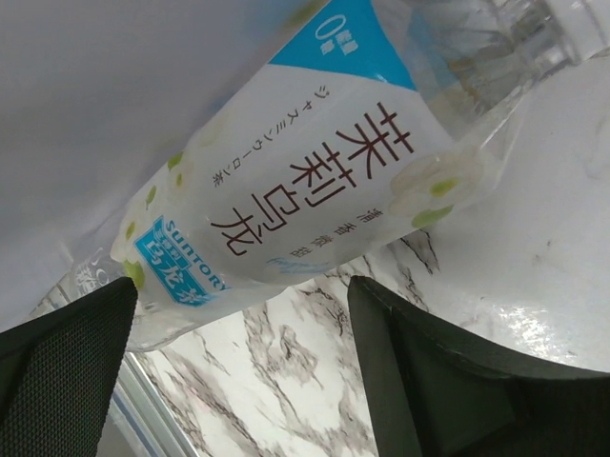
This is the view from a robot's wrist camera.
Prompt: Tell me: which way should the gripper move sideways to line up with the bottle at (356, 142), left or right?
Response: Right

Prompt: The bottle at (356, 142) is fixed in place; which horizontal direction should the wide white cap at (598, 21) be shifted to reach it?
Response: Left

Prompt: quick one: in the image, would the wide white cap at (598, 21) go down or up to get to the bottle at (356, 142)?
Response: Down

